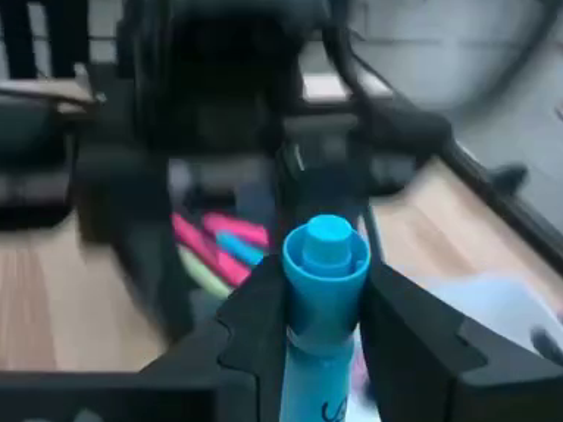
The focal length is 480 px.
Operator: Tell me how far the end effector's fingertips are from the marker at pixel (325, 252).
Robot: 2.0 cm.
